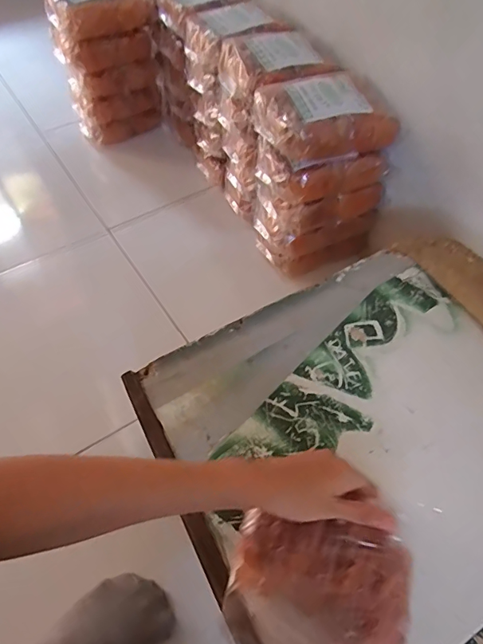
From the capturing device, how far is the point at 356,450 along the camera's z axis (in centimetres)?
45.1

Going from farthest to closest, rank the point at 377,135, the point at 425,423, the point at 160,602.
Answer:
the point at 377,135
the point at 160,602
the point at 425,423

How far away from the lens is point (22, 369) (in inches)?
35.24

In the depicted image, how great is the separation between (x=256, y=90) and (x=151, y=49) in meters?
0.438

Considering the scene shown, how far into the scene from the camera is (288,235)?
72.2 cm

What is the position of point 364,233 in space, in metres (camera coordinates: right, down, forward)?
(0.219, -0.158, 0.789)

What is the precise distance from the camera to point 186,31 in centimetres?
76.2

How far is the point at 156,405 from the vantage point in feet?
1.604

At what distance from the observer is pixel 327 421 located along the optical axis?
0.470m

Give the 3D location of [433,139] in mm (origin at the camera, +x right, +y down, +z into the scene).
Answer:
(256, -243, 591)

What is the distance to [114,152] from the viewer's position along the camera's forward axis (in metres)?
1.070

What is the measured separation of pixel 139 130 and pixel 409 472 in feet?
3.213

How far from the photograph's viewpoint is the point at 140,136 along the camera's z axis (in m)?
1.082

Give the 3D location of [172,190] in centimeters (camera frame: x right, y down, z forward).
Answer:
(-16.6, -31.7, 106.4)

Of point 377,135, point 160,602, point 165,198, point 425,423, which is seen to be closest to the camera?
point 425,423

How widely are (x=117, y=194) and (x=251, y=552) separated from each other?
0.923 m

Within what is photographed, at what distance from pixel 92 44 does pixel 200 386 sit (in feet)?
2.483

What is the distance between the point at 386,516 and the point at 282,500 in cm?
8.8

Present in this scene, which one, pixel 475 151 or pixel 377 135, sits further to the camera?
pixel 377 135

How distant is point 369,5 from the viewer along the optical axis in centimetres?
64.9

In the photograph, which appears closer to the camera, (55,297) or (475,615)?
(475,615)

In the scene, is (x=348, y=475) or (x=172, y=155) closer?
(x=348, y=475)

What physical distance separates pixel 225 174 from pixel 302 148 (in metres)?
0.335
